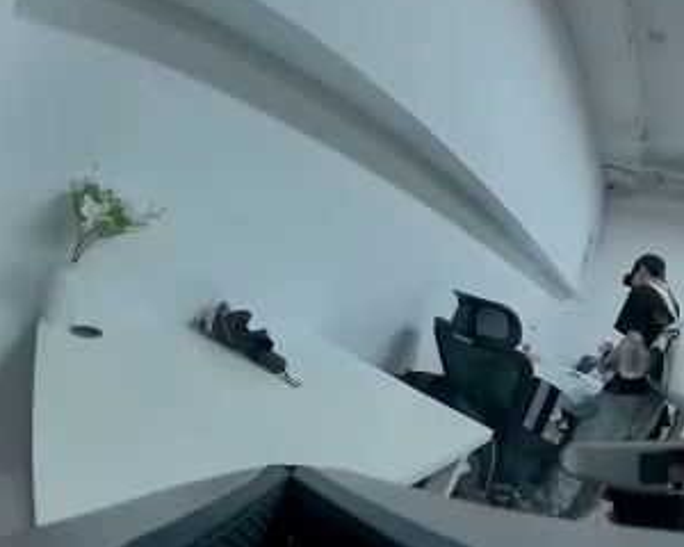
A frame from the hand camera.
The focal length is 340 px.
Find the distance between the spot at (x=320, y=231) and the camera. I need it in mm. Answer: 1016 mm
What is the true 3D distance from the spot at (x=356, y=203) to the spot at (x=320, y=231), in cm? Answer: 17 cm
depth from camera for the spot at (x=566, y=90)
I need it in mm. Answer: 2124 mm
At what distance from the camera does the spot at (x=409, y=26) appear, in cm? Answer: 89 cm
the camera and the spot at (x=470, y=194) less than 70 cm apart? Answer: no
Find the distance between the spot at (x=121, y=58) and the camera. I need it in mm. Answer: 553 mm
